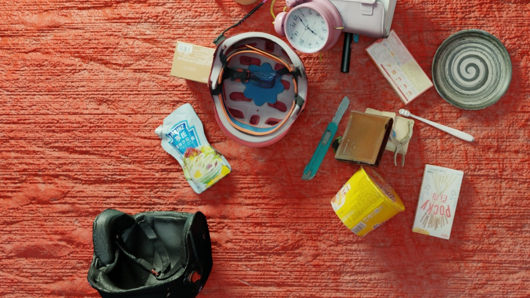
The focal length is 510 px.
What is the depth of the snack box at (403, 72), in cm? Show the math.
Edges: (377, 39), (418, 95)
Actual span ≈ 15.6 cm
Span in pixels = √((418 - 377)² + (95 - 39)²) = 69 px
Depth = focal length · actual span / span in pixels = 510 · 15.6 / 69 = 115.3 cm
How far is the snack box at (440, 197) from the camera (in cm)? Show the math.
Edges: (445, 167), (430, 235)
Actual span ≈ 15.8 cm
Span in pixels = √((445 - 430)² + (235 - 167)²) = 70 px
Depth = focal length · actual span / span in pixels = 510 · 15.8 / 70 = 115.1 cm
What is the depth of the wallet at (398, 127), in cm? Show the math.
Edges: (364, 111), (414, 124)
Actual span ≈ 11.6 cm
Span in pixels = √((414 - 364)² + (124 - 111)²) = 52 px
Depth = focal length · actual span / span in pixels = 510 · 11.6 / 52 = 113.8 cm
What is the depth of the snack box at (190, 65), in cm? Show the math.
Edges: (173, 58), (211, 66)
Actual span ≈ 8.7 cm
Span in pixels = √((211 - 173)² + (66 - 58)²) = 39 px
Depth = focal length · actual span / span in pixels = 510 · 8.7 / 39 = 113.8 cm
